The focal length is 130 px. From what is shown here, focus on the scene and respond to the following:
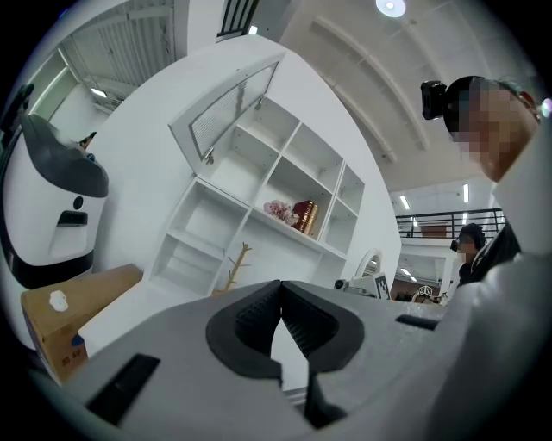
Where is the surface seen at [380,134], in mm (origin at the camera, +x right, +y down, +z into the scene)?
(3718, -3043, 3526)

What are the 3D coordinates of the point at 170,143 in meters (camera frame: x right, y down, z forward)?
(-0.680, -0.470, 0.609)

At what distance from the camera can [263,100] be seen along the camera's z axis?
2.071 ft

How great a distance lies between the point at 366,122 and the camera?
3446 mm

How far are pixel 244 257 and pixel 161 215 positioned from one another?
0.539 meters

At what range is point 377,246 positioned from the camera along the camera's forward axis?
137.1 cm

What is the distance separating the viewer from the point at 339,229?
93.4 centimetres

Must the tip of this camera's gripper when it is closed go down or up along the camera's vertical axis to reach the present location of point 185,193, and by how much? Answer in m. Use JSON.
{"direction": "up", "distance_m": 0.151}

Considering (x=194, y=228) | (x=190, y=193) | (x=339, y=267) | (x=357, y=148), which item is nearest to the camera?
(x=190, y=193)

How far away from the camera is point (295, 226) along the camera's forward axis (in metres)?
0.792

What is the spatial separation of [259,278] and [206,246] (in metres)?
0.398

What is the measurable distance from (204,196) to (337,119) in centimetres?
160.9

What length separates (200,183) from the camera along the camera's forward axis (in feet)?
1.571

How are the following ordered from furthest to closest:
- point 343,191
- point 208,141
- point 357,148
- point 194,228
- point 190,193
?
1. point 357,148
2. point 343,191
3. point 194,228
4. point 190,193
5. point 208,141

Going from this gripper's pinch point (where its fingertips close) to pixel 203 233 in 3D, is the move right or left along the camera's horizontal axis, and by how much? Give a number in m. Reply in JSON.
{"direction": "left", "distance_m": 0.430}

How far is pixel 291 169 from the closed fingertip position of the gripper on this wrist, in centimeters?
68.4

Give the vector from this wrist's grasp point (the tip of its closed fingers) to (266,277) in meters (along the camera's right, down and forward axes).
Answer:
(-0.084, 0.336, 0.686)

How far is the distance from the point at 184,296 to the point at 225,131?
767mm

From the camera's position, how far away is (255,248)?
77.9 cm

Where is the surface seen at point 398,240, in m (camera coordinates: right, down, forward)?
(2.048, 0.390, 1.735)

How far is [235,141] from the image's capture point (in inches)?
25.95

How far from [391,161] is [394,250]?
459.3cm

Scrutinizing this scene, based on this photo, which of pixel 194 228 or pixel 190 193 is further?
pixel 194 228

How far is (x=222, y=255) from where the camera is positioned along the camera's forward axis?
53.9cm

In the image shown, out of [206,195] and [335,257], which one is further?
[335,257]

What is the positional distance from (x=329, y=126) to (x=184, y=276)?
174.7cm

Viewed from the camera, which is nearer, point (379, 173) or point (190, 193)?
point (190, 193)
